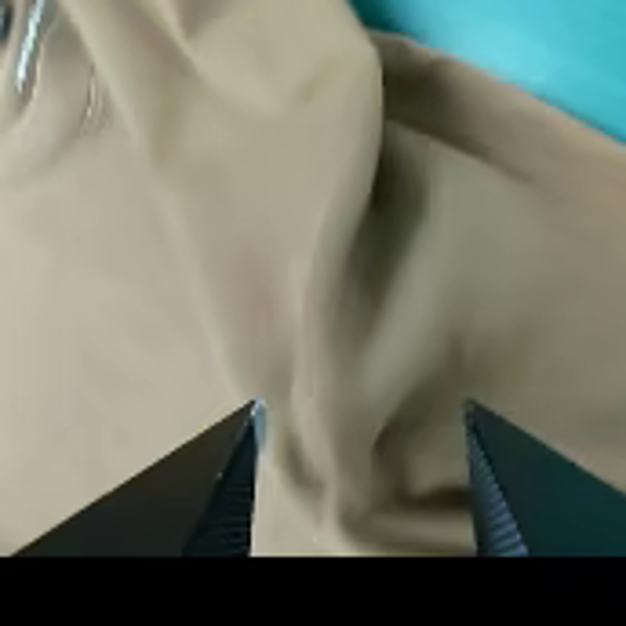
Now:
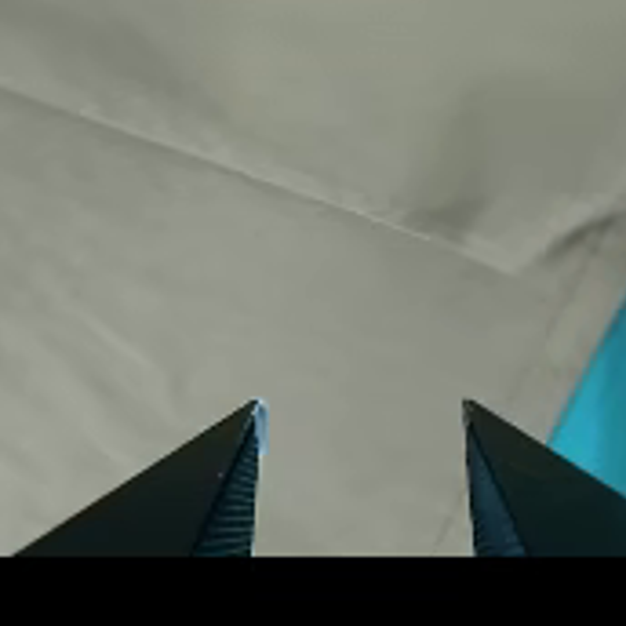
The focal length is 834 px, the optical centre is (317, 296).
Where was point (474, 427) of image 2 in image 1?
on the gripper
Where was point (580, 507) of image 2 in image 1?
on the gripper
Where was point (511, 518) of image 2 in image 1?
on the gripper
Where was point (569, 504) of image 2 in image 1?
on the gripper
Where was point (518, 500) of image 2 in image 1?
on the gripper
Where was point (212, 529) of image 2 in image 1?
on the gripper
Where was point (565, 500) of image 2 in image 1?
on the gripper
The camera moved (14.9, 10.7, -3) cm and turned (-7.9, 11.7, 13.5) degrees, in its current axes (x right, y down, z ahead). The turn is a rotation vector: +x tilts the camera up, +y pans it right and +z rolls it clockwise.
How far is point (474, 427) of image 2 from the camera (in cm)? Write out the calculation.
Match in image 1: it moves with the camera, so can't triangulate
Estimated depth ≈ 15.1 cm
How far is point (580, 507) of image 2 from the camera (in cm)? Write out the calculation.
Match in image 1: it moves with the camera, so can't triangulate
Estimated depth ≈ 11.6 cm
